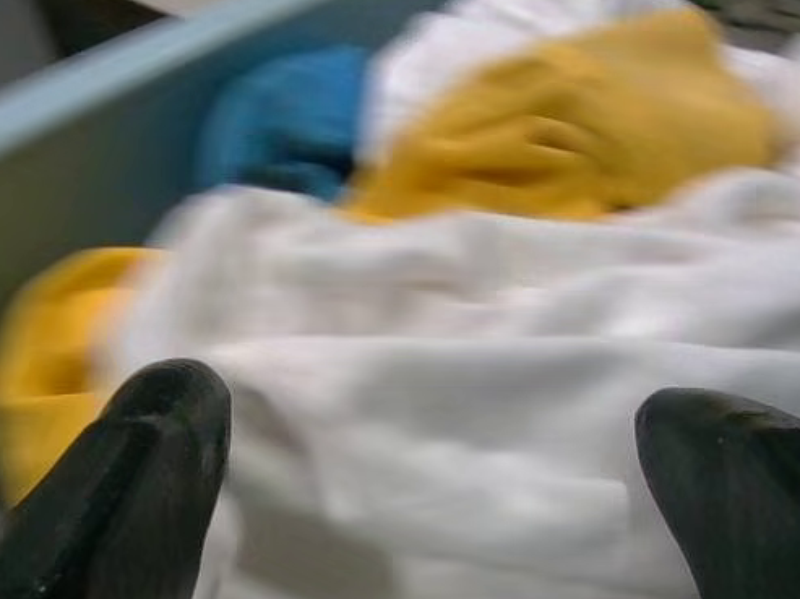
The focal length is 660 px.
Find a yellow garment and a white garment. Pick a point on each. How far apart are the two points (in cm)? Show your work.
Yellow garment: pixel (584, 125), depth ≈ 16.4 cm
White garment: pixel (455, 583), depth ≈ 11.4 cm
Difference across the image ≈ 10.4 cm
Depth difference = 16.4 − 11.4 = 5.0 cm
Distance = √(difference across the image² + depth difference²) = √(10.4² + 5.0²) = 11.5 cm
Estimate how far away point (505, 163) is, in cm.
16.8
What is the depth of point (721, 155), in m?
0.162
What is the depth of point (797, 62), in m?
0.220
